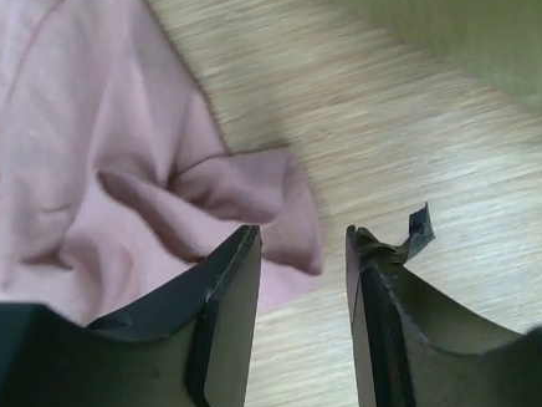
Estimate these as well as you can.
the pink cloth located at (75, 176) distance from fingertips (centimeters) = 15.1
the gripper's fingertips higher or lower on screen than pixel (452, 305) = higher
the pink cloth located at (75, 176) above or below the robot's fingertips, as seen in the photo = above
